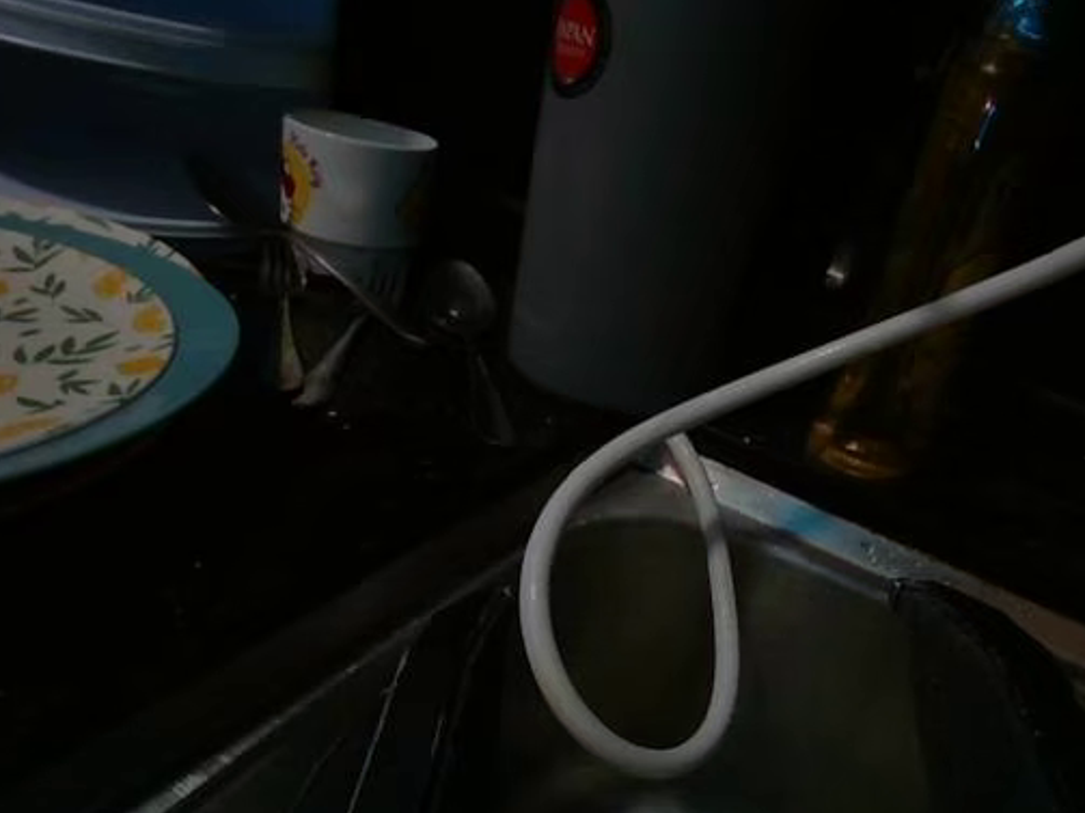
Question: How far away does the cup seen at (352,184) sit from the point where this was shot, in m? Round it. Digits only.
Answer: 0.47

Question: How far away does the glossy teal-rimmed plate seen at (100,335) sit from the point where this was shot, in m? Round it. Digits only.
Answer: 0.28

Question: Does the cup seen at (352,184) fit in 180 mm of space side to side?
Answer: Yes.

